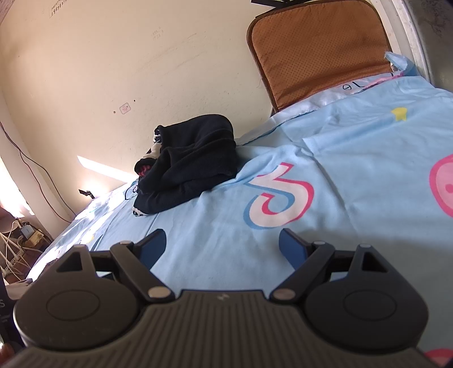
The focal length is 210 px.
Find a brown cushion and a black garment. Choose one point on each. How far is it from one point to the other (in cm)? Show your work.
Brown cushion: at (307, 49), depth ≈ 37.2 cm
Black garment: at (197, 158), depth ≈ 29.1 cm
Gap across the image ≈ 34.7 cm
Depth gap = 37.2 - 29.1 = 8.1 cm
Total distance = √(gap across the image² + depth gap²) = √(34.7² + 8.1²) = 35.6 cm
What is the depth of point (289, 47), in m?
0.378
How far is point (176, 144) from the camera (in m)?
0.402
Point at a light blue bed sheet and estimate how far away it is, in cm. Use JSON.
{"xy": [361, 169], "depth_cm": 16.9}
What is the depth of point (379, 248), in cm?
10.2
